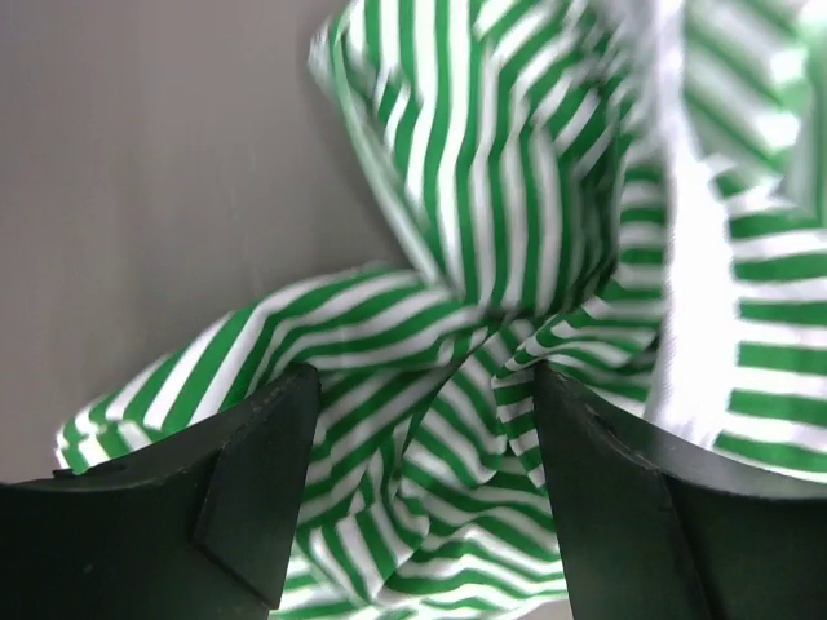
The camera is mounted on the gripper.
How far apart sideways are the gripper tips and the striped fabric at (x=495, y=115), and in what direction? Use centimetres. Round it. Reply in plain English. The TCP must translate sideways to align with the striped fabric at (x=495, y=115), by 2 cm right.
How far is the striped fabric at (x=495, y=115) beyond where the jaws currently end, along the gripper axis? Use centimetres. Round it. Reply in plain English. The forward offset of the striped fabric at (x=495, y=115) from the gripper's fingertips along the gripper's axis is 5 cm.
